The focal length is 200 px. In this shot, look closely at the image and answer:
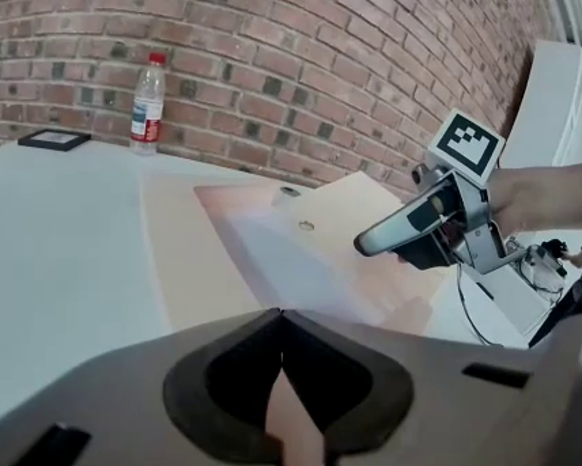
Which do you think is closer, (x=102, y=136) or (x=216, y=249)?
(x=216, y=249)

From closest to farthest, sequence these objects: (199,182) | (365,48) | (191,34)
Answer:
(199,182)
(191,34)
(365,48)

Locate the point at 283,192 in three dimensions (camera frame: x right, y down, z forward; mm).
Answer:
(-18, -101, 500)

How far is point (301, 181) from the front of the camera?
0.610 m

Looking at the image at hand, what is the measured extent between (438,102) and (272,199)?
27.86 inches

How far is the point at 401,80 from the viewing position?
1.611 ft

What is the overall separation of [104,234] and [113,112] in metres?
0.377

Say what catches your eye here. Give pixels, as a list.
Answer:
- water bottle [150, 99]

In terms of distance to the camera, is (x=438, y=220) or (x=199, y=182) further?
(x=199, y=182)

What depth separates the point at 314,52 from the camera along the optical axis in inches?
15.62

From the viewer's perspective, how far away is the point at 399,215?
19.9 centimetres

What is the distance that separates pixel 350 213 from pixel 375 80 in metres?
0.410

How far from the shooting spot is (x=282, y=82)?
426 millimetres

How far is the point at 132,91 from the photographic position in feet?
1.093

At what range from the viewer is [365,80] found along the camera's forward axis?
470 mm

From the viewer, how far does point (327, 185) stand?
1.617 ft

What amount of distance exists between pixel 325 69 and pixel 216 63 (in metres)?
0.272

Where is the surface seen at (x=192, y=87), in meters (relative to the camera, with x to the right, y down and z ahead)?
(-0.226, -0.335, 0.375)
